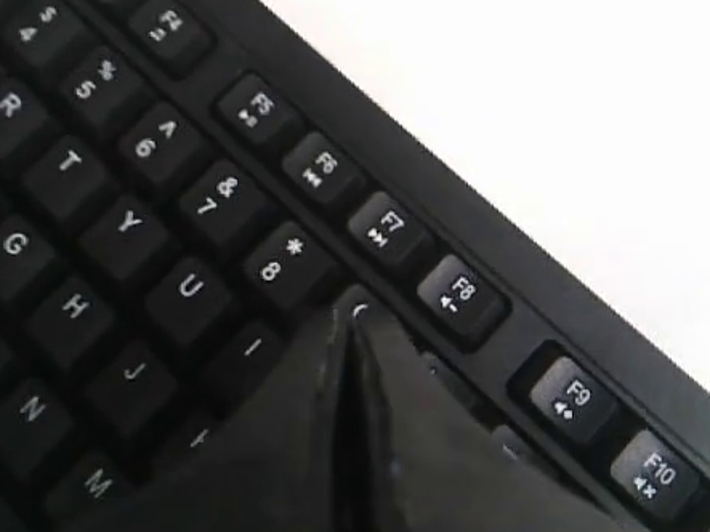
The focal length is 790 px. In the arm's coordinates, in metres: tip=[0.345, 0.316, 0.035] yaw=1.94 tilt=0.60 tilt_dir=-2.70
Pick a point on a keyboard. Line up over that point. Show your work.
Keyboard: at (101, 178)
Where the gripper would land: (350, 400)
Error right in the image ≈ -0.053 m
Error up in the image ≈ 0.044 m
Image right, in the arm's axes = (cos(yaw), sin(yaw)) = (cos(1.94), sin(1.94)) = (-0.361, 0.933)
Image up, in the arm's axes = (-sin(yaw), cos(yaw)) = (-0.933, -0.361)
Move = error right × image right + error up × image up = -0.053 × (-0.361, 0.933) + 0.044 × (-0.933, -0.361) = (-0.022, -0.065) m
Target = tip + move = (0.345, 0.316) + (-0.022, -0.065) = (0.323, 0.251) m
Distance to move = √((-0.022)² + (-0.065)²) = 0.069 m
Already lined up (within 0.02 m)? 0.069 ≥ 0.02, so no
